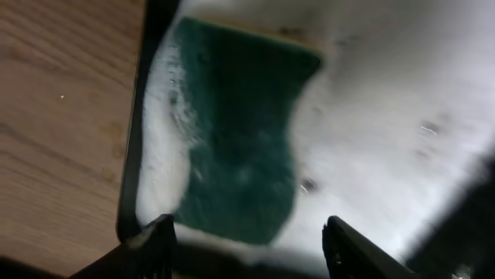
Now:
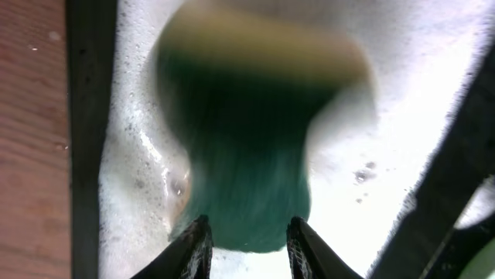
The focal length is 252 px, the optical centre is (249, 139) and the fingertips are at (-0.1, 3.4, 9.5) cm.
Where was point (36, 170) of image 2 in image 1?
[112, 90]
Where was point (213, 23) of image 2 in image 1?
out of view
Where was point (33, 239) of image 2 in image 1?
[102, 161]
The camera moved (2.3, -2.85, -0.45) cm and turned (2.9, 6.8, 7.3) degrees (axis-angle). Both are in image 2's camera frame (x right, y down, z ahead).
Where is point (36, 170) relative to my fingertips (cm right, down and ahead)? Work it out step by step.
Same point in image 1: (112, 90)
Lens distortion: small
Corrected for the turn = (112, 90) rotated by (-2.9, -6.8, -7.3) degrees = (67, 121)
Disparity in y = 121 − 170 = -49 px
Pixels from centre = 121 − 139 = -18 px
Depth = (focal length × move down − pixels from centre × move ahead) / disparity = (252 × (-2.85) − (-18) × (-0.45)) / (-49) = (-718.2 − 8.1) / (-49) = -726.3 / (-49) = 14.8 cm
Right of the camera ≈ -12.7 cm
Down from the camera ≈ 1.8 cm
From the fingertips = (right, down, depth) − fingertips = (-12.7, 1.8, 14.8) − (-0.1, 3.4, 9.5) = (-12.6, -1.6, 5.3) cm
Between the fingers? no
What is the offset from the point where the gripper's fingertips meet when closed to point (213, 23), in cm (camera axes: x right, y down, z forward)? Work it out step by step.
Same point in image 1: out of view, so can't triangulate
Estimated depth ≈ 11.9 cm
Right of the camera = (x − centre x) × depth / focal length = (213 − 249) × 11.9 / 252 = -1.7 cm
Down from the camera = (y − centre y) × depth / focal length = (23 − 139) × 11.9 / 252 = -5.5 cm
From the fingertips = (right, down, depth) − fingertips = (-1.7, -5.5, 11.9) − (-0.1, 3.4, 9.5) = (-1.6, -8.9, 2.4) cm
Between the fingers? no
